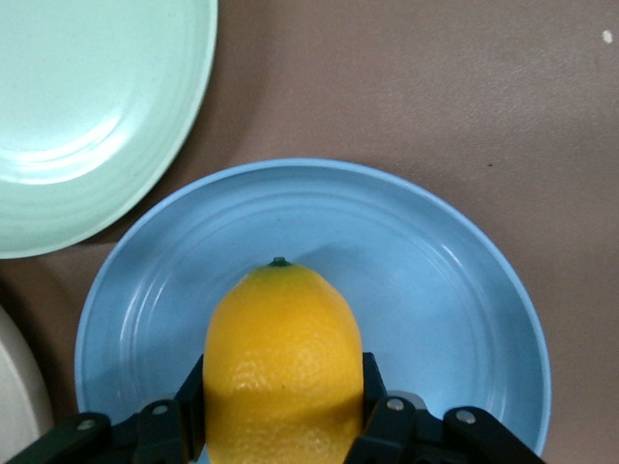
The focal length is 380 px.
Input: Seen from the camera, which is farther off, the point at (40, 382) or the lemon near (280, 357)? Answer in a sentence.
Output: As for the point at (40, 382) and the lemon near (280, 357), the farther away is the point at (40, 382).
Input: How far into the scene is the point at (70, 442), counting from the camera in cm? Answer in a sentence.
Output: The camera is separated from the point at (70, 442) by 9.7 cm.
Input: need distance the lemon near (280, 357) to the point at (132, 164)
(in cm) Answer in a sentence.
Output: The actual distance between the lemon near (280, 357) and the point at (132, 164) is close to 10.2 cm.
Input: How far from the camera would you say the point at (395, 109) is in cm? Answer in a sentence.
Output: The estimated depth of the point at (395, 109) from the camera is 16.1 cm.
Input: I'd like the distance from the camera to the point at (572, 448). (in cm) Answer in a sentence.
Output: The range from the camera to the point at (572, 448) is 18.0 cm.
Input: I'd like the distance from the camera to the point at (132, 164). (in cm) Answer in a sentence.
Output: The camera's distance to the point at (132, 164) comes out to 15.6 cm.
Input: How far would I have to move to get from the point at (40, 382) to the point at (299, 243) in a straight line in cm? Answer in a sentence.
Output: The Euclidean distance from the point at (40, 382) to the point at (299, 243) measures 13.4 cm.
